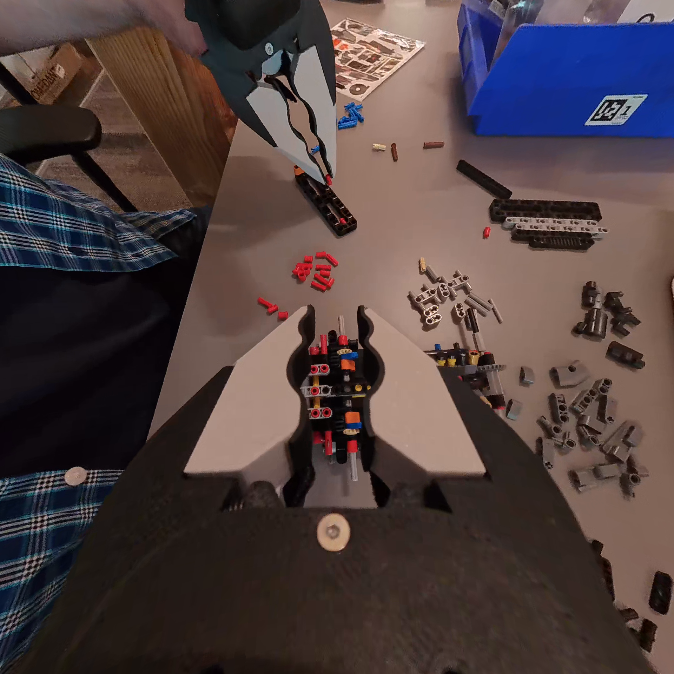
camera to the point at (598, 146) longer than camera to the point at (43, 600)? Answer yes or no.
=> Yes.
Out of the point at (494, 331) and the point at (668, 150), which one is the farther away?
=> The point at (668, 150).
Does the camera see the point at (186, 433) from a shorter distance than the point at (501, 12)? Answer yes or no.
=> Yes.
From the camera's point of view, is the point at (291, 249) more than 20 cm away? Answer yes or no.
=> Yes.
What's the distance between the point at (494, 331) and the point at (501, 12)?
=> 36.2 cm.
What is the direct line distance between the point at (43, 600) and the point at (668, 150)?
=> 69.9 cm.
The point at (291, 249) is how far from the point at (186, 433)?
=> 25.6 cm.
